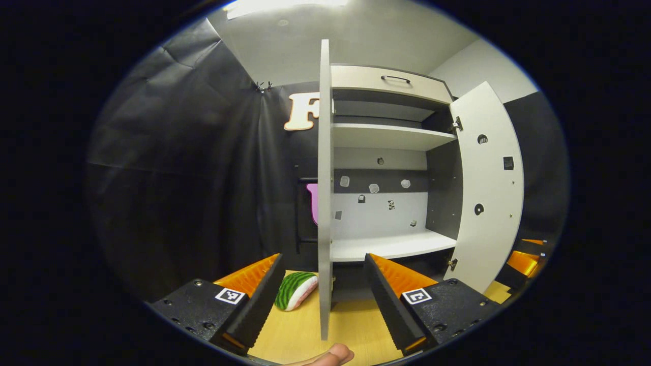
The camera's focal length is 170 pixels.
does the surface at (x=450, y=204) sit further than 10 cm away from the lens
Answer yes or no.
Yes.
Ranking the surface at (x=198, y=260) and the surface at (x=367, y=73) by distance from the camera, which comes out farther?
The surface at (x=198, y=260).
Which one is farther, camera-wise: the surface at (x=304, y=80) or the surface at (x=202, y=148)?
The surface at (x=304, y=80).
